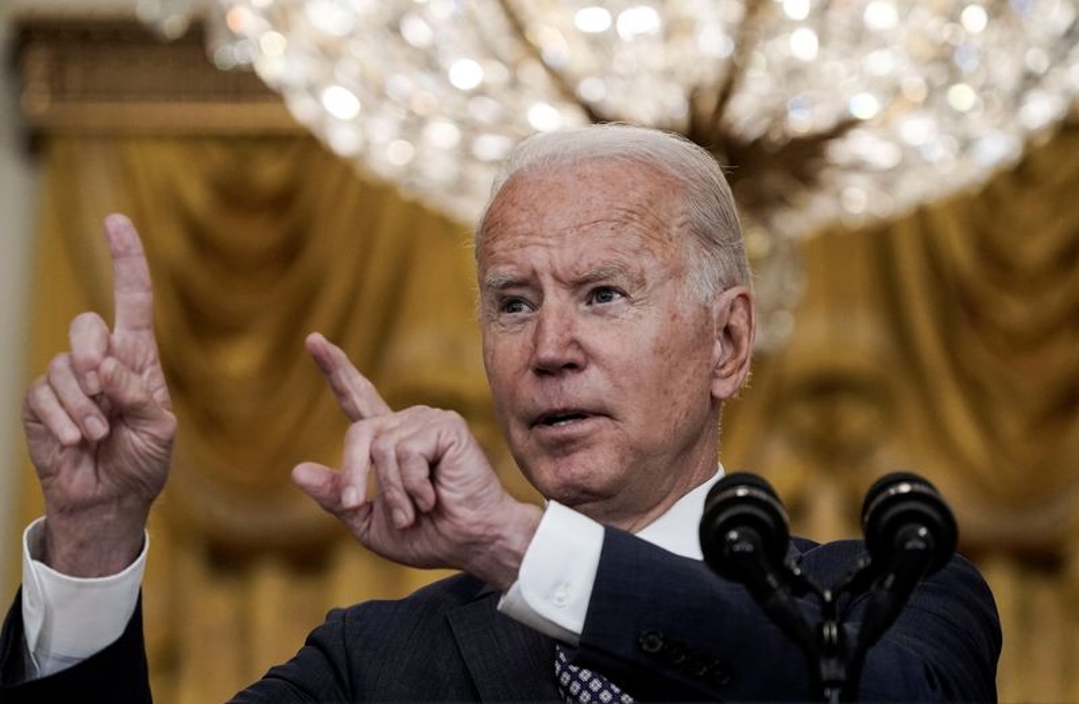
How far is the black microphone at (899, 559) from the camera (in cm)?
368.5
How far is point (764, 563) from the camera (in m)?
3.68
